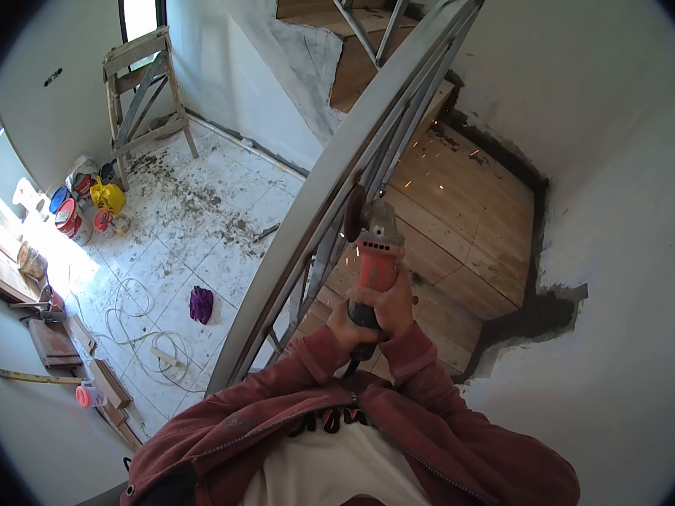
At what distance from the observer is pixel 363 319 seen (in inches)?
14.55

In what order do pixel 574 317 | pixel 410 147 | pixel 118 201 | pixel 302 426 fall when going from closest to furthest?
pixel 302 426, pixel 574 317, pixel 410 147, pixel 118 201

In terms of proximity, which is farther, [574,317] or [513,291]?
[513,291]

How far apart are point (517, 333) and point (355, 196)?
2.668ft

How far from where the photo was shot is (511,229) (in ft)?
3.149

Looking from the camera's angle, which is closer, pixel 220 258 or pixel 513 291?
pixel 513 291

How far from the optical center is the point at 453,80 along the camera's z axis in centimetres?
96.0

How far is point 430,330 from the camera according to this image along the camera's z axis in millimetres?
952

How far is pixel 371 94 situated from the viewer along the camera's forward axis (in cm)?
25.2

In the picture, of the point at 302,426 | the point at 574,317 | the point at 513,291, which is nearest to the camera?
the point at 302,426

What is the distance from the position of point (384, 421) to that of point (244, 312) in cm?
21.7

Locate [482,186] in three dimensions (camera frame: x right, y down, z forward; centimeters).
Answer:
(65.9, -30.5, 102.3)

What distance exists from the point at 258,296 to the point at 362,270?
0.150 m

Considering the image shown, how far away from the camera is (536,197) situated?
1110 mm

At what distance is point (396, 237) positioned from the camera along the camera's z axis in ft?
1.176

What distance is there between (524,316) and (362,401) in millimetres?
819

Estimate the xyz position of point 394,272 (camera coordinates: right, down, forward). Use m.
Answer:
(0.085, 0.029, 0.380)

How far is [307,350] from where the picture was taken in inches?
13.67

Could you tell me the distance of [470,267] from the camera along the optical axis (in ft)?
2.739

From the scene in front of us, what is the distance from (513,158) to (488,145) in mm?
161

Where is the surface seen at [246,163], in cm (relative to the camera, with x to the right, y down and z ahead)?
(-88.0, -85.1, 226.9)

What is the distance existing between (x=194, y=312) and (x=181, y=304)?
0.138m

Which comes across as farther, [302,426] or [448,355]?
[448,355]
